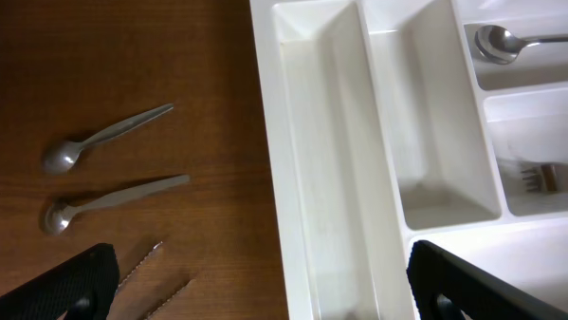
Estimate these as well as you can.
So is the spoon at x=61, y=157 left of the fingers, or right of them?

left

How far in front of the end effector tip, along its axis, is the spoon at x=61, y=157? Roughly is fine.

172 mm

